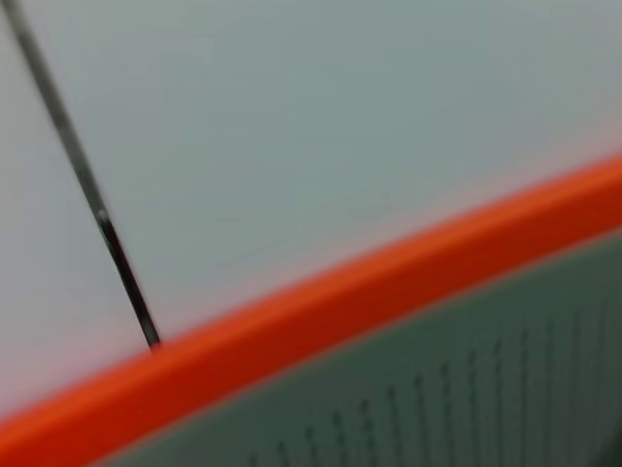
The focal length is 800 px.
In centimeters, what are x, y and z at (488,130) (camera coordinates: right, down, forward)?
(5.2, -3.0, 23.7)

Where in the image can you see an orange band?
[311,324]

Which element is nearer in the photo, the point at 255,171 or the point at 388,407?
the point at 255,171

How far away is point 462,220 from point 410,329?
0.122ft

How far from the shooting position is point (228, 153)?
8.16 inches

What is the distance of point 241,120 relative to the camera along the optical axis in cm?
20.4

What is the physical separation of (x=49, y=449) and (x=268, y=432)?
66 millimetres

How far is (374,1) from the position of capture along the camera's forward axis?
0.662 ft

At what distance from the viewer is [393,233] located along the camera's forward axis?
9.53 inches

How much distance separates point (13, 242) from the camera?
0.197 metres

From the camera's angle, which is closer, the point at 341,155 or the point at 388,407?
the point at 341,155

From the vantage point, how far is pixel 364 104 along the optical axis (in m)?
0.216

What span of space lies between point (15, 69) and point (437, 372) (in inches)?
6.39

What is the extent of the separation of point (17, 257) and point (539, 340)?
6.75 inches

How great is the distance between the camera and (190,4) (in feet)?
0.603

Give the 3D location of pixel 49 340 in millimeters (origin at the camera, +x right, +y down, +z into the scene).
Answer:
(-70, 29, 214)

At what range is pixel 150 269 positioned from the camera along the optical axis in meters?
0.216
